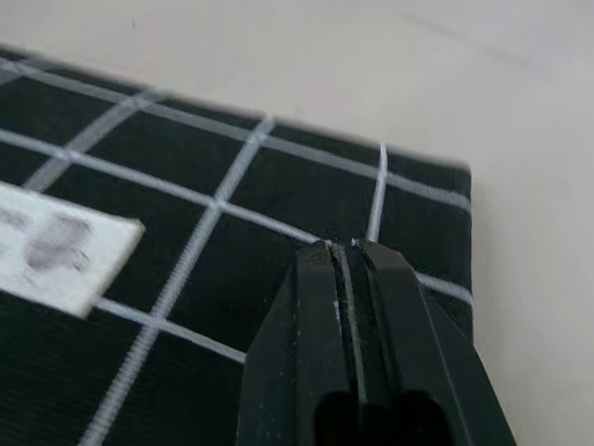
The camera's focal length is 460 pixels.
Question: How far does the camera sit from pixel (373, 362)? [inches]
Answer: 2.4 inches

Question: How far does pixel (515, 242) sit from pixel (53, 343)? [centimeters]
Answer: 12.9 centimeters

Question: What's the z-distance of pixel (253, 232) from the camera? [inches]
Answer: 4.3 inches

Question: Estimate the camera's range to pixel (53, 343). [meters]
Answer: 0.085 meters

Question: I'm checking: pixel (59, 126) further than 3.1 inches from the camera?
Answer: yes

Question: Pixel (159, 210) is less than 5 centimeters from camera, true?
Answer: no

